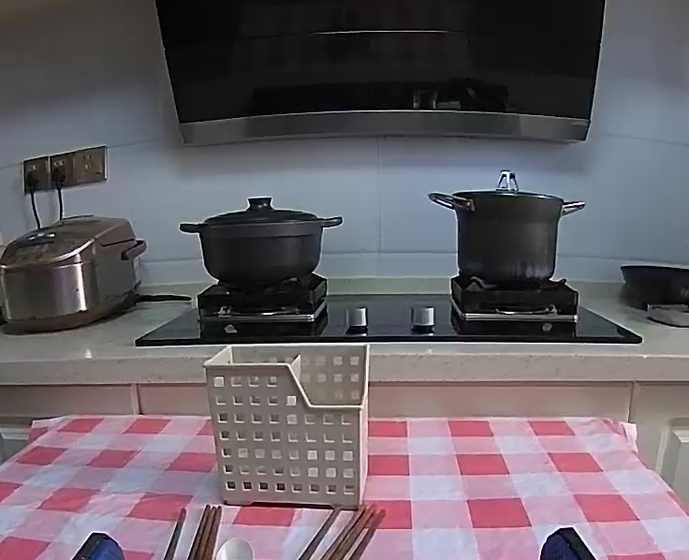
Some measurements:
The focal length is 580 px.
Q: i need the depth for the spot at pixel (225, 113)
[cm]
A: Around 120.8 cm.
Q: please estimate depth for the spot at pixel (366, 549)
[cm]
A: 44.8 cm.
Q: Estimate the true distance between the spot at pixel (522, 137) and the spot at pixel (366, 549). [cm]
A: Close to 101.3 cm.
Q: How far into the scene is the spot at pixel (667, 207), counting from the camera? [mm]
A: 1283 mm or so.
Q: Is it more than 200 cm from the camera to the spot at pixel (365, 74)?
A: No.
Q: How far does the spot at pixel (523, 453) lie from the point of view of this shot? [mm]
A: Depth: 640 mm.
